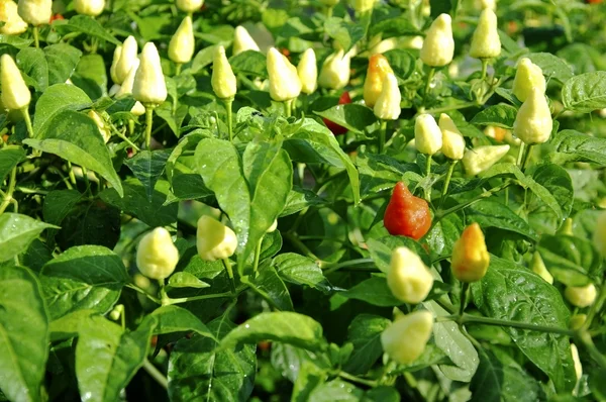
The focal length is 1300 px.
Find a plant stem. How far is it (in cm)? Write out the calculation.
Pixel: (229, 117)
Opposite edges: (228, 99), (231, 141)
Size in pixels = √((231 − 228)² + (141 − 99)²) = 42 px
Actual size ≈ 1.7 cm
Depth = focal length × actual size ÷ size in pixels = 1300 × 1.7 ÷ 42 = 52.6 cm
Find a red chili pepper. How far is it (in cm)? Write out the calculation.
Pixel: (407, 214)
Opposite edges: (394, 188), (418, 238)
Size in pixels = √((418 − 394)² + (238 − 188)²) = 55 px
Actual size ≈ 2.2 cm
Depth = focal length × actual size ÷ size in pixels = 1300 × 2.2 ÷ 55 = 52.0 cm
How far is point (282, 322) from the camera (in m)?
0.452
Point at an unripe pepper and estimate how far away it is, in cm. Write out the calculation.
Pixel: (149, 78)
Opposite edges: (147, 42), (150, 103)
Size in pixels = √((150 − 147)² + (103 − 42)²) = 61 px
Actual size ≈ 2.5 cm
Depth = focal length × actual size ÷ size in pixels = 1300 × 2.5 ÷ 61 = 53.3 cm
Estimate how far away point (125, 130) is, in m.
0.571
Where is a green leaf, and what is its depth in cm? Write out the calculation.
Pixel: (529, 309)
Opposite edges: (490, 260), (575, 382)
Size in pixels = √((575 − 490)² + (382 − 260)²) = 149 px
Actual size ≈ 5.7 cm
Depth = focal length × actual size ÷ size in pixels = 1300 × 5.7 ÷ 149 = 49.7 cm
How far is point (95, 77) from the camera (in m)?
0.635
